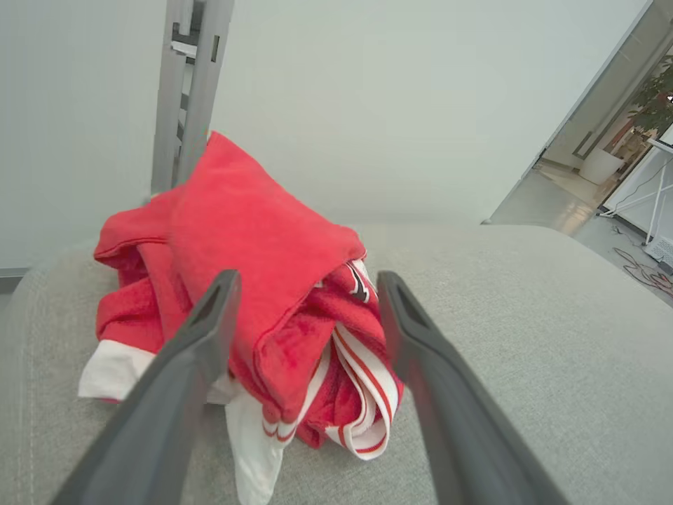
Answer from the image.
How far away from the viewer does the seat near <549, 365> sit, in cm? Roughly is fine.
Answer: Roughly 39 centimetres from the viewpoint.
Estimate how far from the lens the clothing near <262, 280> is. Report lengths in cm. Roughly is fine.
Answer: 14 centimetres from the camera.
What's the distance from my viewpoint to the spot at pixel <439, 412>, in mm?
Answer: Depth: 69 millimetres.
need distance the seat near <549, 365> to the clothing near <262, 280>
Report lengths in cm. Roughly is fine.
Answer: Approximately 37 centimetres.
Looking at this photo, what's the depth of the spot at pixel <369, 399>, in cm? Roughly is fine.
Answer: 19 centimetres, roughly.
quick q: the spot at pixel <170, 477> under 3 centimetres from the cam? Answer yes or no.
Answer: No.
